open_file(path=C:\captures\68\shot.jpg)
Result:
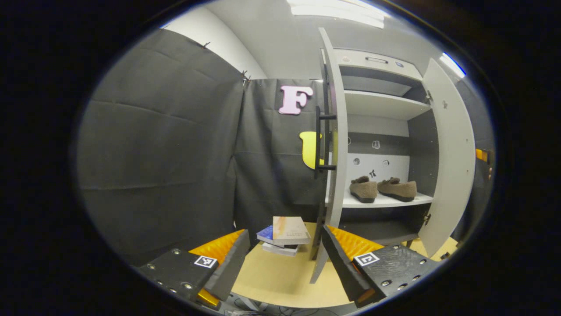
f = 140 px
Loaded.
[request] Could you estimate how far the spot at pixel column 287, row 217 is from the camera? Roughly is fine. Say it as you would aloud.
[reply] Eighty-eight centimetres.
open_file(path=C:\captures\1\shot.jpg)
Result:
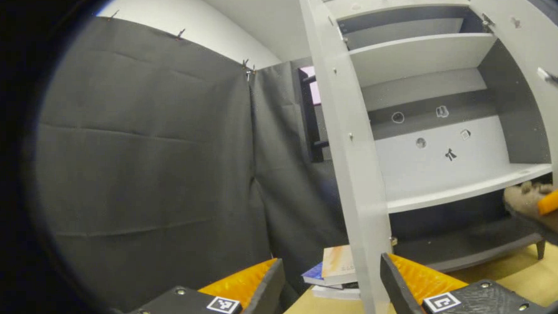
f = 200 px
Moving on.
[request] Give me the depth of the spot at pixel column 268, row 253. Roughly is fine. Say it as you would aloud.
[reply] One hundred two centimetres.
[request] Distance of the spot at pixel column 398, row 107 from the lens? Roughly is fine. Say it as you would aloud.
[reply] Sixty centimetres.
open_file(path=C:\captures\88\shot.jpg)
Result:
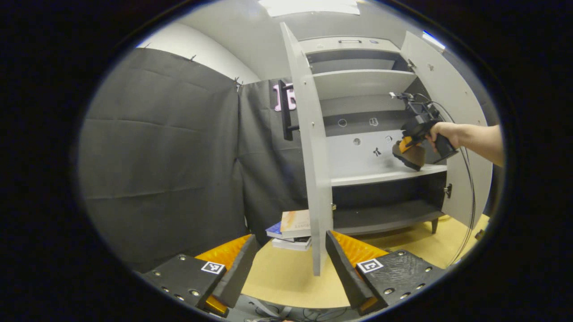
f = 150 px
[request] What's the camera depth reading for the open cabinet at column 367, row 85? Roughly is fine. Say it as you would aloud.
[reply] Fifty-one centimetres.
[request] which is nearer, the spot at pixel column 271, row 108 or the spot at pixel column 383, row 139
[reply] The spot at pixel column 383, row 139.
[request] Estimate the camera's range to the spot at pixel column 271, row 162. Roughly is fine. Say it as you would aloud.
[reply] One hundred eight centimetres.
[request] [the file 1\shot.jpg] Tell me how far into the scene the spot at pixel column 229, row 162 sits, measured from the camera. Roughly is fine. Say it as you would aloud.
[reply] One hundred eight centimetres.
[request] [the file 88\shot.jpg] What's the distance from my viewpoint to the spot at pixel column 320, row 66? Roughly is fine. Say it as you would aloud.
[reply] Sixty centimetres.
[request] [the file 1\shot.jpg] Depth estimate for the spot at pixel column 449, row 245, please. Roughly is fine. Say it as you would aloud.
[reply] Thirty-three centimetres.
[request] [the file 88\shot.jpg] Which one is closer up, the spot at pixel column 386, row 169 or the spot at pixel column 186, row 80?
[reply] The spot at pixel column 386, row 169.
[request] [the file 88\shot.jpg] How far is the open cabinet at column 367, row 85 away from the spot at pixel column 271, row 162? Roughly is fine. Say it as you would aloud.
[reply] Eighty-seven centimetres.
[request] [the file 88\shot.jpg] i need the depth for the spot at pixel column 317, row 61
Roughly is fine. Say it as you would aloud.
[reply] Fifty-eight centimetres.
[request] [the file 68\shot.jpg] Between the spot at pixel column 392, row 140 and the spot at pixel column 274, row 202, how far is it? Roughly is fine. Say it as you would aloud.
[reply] Ninety-four centimetres.
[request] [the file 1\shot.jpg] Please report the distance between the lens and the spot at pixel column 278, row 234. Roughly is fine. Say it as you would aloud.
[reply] One hundred nine centimetres.
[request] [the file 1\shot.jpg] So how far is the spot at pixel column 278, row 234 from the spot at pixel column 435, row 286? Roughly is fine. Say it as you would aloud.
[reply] One hundred twelve centimetres.
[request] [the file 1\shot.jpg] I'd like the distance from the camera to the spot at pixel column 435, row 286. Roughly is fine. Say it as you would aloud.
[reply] Six centimetres.
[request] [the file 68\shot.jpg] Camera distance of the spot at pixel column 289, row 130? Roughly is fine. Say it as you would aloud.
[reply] One hundred five centimetres.
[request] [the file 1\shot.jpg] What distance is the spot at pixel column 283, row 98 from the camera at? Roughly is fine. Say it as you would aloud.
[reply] One hundred twenty-four centimetres.
